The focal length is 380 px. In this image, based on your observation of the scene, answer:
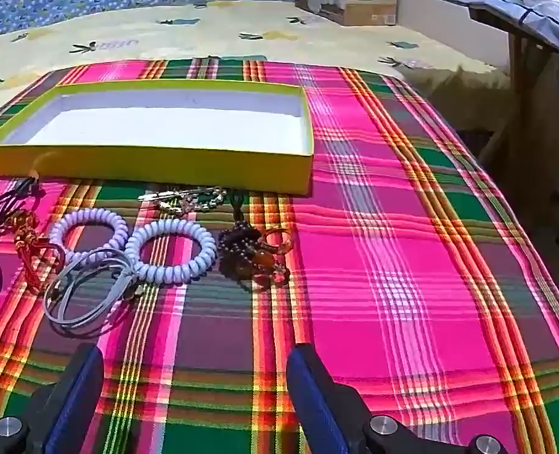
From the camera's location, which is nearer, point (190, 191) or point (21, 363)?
point (21, 363)

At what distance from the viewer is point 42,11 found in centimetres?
110.7

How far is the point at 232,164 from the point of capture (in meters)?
0.259

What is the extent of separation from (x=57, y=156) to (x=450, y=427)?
0.314 meters

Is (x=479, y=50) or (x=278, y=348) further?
(x=479, y=50)

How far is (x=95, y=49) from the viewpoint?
882 millimetres

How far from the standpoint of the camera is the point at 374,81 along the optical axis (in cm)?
51.5

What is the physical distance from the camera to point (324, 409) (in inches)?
3.31

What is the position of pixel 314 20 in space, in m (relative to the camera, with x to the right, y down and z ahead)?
(0.173, -0.801, 1.325)

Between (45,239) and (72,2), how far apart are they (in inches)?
57.40

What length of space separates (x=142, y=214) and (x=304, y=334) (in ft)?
0.452

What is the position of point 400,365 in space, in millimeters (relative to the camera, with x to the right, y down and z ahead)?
(64, 68, 178)

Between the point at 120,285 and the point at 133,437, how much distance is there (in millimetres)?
78

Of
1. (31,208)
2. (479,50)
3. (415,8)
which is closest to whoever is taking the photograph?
(31,208)

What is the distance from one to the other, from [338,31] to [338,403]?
4.400ft

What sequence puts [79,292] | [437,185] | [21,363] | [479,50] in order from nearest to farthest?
[21,363], [79,292], [437,185], [479,50]

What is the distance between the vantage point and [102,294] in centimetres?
18.8

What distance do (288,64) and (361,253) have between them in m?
0.400

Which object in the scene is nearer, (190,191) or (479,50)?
(190,191)

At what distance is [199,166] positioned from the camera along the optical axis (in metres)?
0.261

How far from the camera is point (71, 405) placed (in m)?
0.073

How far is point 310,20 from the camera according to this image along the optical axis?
1.304 meters

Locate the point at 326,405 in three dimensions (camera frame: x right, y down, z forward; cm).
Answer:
(1.3, 4.3, 8.6)
